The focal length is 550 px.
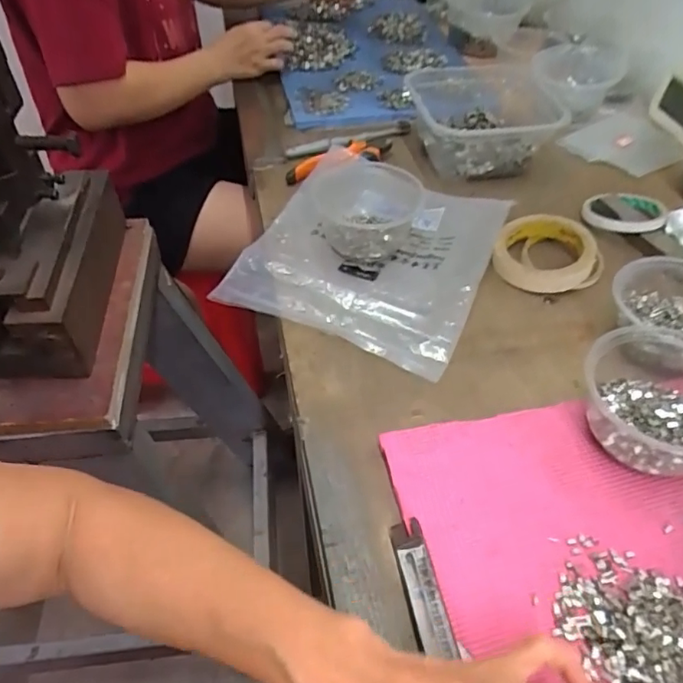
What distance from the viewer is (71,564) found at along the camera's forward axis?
31.1 cm

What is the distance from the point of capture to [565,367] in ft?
1.60

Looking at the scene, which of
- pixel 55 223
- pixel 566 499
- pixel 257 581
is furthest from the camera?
pixel 55 223

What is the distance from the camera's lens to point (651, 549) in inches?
14.55

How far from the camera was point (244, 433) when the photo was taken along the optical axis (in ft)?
3.45

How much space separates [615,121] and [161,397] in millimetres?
1008

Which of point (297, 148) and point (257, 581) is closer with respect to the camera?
point (257, 581)

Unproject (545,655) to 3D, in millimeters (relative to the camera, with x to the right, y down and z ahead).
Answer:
(104, 161, 282)

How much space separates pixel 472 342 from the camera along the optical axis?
1.632 feet

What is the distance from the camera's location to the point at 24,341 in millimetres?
478

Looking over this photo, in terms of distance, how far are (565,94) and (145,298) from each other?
63.3cm

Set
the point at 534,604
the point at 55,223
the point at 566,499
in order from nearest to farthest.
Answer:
the point at 534,604, the point at 566,499, the point at 55,223

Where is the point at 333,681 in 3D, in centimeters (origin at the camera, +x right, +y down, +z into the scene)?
(-0.4, 16.2, 26.3)

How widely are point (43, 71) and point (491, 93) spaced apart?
598 mm

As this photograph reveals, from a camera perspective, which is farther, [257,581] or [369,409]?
[369,409]

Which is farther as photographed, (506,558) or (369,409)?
(369,409)

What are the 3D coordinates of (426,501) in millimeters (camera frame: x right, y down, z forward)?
(61, 114, 392)

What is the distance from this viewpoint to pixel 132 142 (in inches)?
31.03

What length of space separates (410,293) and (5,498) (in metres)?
0.38

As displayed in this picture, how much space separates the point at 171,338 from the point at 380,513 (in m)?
0.50

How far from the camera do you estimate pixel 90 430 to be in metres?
0.50

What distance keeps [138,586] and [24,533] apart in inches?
2.58

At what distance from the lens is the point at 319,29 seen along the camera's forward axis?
35.33 inches
